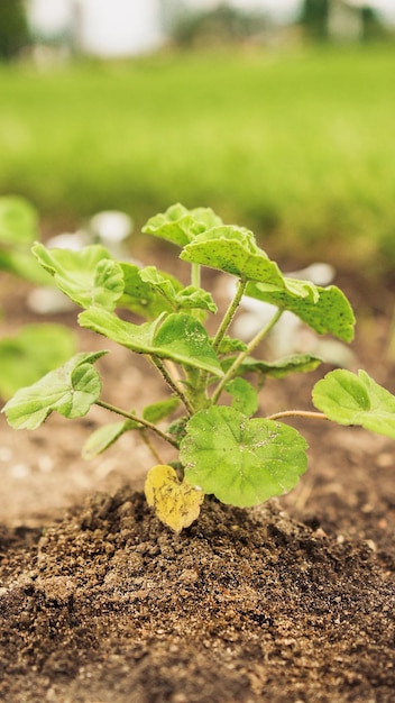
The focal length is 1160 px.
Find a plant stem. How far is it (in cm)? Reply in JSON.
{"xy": [245, 355], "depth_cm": 53.5}
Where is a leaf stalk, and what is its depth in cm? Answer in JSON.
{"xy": [138, 420], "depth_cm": 52.6}
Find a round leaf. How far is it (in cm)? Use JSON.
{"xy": [241, 456], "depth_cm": 49.3}
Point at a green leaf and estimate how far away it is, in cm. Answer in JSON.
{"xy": [157, 338], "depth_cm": 47.4}
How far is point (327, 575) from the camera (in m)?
0.529
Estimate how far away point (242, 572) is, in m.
0.512
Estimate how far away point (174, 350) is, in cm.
47.1
